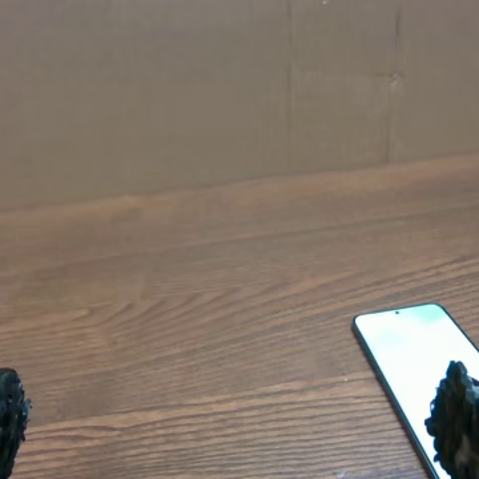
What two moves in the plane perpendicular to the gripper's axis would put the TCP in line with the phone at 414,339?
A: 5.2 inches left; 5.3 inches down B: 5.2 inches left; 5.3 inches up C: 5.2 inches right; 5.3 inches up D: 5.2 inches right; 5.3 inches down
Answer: D
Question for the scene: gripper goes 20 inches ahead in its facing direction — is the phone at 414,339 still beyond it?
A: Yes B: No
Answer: B
